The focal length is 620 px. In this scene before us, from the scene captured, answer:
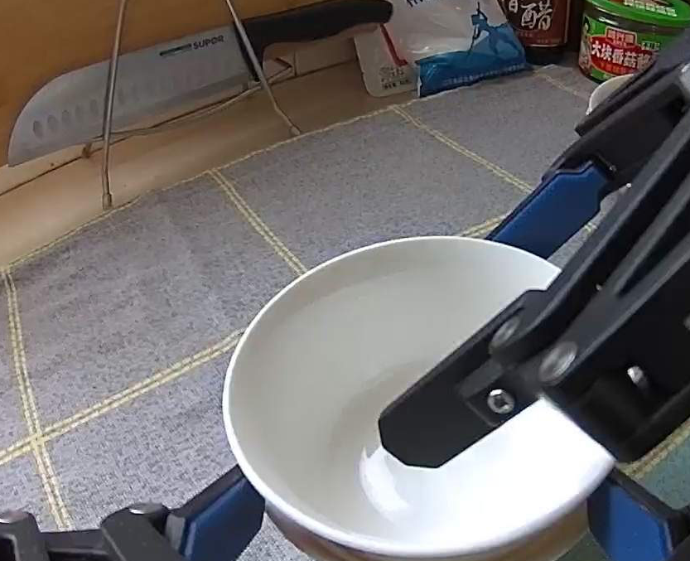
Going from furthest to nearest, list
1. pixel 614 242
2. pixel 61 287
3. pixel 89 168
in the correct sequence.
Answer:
pixel 89 168 > pixel 61 287 > pixel 614 242

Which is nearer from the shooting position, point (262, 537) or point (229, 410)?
point (229, 410)

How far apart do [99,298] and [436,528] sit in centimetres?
23.6

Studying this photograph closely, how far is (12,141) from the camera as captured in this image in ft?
1.15

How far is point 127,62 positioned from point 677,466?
388 mm

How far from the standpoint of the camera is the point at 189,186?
0.40m

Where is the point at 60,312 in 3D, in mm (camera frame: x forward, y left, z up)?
(319, 159, -15)

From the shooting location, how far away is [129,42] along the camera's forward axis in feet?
1.24

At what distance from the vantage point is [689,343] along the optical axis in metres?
0.07

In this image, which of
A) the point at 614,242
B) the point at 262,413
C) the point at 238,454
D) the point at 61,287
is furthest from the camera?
the point at 61,287

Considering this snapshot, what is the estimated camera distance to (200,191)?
39.6 cm

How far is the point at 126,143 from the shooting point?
0.47 m

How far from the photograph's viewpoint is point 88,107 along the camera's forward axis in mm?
372

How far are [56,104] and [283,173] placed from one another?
16.0cm

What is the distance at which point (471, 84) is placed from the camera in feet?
1.62

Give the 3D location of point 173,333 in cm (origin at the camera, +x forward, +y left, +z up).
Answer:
(29.6, 8.5, -2.5)

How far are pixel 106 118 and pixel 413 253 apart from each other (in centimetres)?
27.5

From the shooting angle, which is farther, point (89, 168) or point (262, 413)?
point (89, 168)

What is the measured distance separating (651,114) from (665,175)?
2.54 inches

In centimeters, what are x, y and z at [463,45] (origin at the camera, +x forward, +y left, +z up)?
(47.6, -9.2, 19.4)

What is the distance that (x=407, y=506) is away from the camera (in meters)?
0.17

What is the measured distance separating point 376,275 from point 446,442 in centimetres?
9.0

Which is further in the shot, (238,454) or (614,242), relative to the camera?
(238,454)
